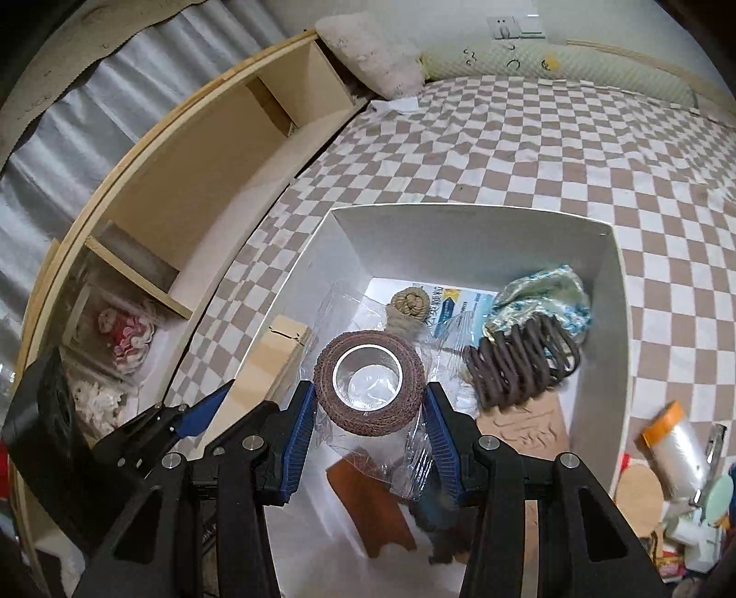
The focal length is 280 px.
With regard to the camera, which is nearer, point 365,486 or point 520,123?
point 365,486

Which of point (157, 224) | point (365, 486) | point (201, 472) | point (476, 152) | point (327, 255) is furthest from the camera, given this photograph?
point (157, 224)

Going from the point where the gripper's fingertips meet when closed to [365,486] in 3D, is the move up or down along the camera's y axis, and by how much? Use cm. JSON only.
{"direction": "down", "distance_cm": 11.3}

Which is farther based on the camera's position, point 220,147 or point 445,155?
point 220,147

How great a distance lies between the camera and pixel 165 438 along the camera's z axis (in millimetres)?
138

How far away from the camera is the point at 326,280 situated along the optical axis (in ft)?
0.93

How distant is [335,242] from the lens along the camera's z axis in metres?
0.28

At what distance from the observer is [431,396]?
0.11 meters

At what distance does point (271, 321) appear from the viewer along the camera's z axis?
228mm

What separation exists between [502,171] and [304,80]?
639mm

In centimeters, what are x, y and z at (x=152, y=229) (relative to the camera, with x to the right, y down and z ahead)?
(-53.5, -21.3, 52.1)

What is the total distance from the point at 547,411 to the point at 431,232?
185 millimetres

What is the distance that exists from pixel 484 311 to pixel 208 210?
714 mm

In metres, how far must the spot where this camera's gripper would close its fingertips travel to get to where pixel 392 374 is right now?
0.01

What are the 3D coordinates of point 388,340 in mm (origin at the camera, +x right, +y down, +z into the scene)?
(7, 10, 122)

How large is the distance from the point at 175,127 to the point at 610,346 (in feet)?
2.04

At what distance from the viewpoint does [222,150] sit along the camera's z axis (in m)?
0.61

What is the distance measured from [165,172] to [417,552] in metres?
0.85

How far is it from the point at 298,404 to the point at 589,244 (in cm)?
23.0

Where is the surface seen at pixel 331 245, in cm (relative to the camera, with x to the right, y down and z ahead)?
(-4.0, -7.2, 28.1)

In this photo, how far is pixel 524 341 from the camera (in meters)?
0.21

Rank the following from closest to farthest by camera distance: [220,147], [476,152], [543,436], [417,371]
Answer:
[417,371]
[543,436]
[476,152]
[220,147]

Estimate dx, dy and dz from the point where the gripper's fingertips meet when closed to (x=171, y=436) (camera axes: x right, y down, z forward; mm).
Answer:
(-134, 43, 14)

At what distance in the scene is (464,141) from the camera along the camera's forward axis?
1.356 ft

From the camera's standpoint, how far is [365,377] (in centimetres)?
12.4

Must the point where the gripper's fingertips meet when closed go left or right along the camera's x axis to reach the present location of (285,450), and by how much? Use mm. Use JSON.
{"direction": "left", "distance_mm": 27}

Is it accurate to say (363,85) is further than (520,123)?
Yes
